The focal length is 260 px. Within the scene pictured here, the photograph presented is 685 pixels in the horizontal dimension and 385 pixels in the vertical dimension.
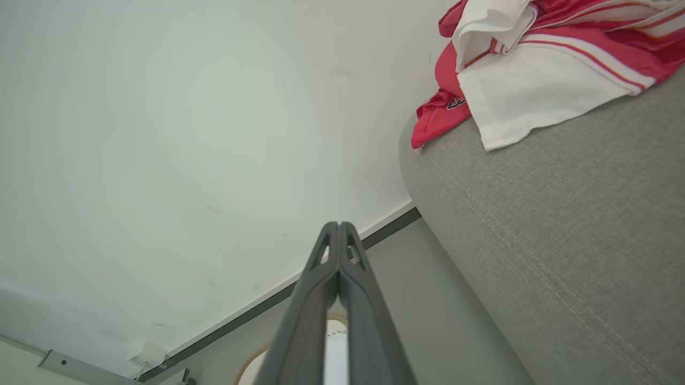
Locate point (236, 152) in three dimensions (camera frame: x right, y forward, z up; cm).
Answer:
(-23.0, 57.0, 13.5)

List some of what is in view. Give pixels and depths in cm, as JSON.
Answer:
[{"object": "clothing", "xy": [535, 90], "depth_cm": 22.3}, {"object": "seat", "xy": [562, 240], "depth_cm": 17.6}]

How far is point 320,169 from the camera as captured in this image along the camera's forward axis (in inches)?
24.44

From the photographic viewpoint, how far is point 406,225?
2.455ft

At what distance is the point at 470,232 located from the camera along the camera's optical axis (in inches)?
10.25

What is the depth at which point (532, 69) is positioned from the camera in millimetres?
227

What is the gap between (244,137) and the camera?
554 mm

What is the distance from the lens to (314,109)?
0.54 metres

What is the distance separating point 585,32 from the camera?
0.21m

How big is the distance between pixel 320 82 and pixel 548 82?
1.321ft

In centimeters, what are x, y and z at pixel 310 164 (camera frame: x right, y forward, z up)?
(-7.1, 61.0, 11.5)

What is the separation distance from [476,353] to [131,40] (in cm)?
82.4

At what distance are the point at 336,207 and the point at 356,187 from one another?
0.245 feet

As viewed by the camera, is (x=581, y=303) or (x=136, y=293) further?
(x=136, y=293)

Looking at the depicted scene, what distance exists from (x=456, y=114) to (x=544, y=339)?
25.7 centimetres

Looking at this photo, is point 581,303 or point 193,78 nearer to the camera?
point 581,303

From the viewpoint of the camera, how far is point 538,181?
8.12 inches

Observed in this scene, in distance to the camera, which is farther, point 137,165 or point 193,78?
point 137,165
